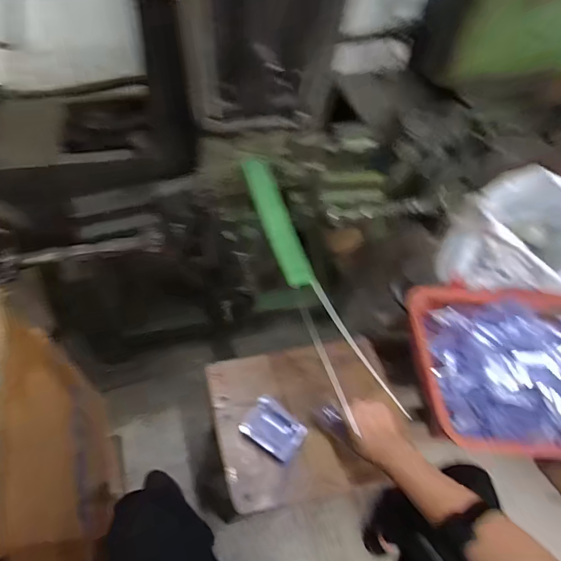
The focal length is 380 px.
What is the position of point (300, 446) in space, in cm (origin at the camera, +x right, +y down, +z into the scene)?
(2.9, 26.9, 60.1)

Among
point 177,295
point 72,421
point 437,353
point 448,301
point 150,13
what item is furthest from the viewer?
point 177,295

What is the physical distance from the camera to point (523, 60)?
0.835m

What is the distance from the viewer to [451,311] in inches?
39.65

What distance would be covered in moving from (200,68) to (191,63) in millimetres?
12

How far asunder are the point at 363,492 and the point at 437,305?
0.533 metres

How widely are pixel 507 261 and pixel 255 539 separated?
0.908m

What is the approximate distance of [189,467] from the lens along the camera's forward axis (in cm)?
97.0

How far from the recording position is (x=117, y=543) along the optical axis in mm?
513

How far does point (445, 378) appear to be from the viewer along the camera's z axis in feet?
2.966

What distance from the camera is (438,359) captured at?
0.919 meters

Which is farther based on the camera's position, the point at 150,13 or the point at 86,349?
the point at 86,349

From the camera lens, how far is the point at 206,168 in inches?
24.69

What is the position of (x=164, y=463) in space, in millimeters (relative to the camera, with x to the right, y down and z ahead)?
(-312, 493, 964)

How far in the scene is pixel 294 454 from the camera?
597mm

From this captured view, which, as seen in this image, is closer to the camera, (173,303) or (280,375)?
(280,375)

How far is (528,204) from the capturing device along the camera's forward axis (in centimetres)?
113.5

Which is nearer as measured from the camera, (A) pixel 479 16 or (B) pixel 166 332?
(A) pixel 479 16

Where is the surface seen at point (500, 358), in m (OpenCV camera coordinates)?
(0.509, 0.190, 0.943)

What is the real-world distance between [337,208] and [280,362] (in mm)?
322

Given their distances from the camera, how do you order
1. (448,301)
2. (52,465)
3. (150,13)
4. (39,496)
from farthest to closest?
1. (448,301)
2. (150,13)
3. (52,465)
4. (39,496)

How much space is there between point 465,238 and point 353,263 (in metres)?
0.335

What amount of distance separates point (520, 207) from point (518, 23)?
50.5cm
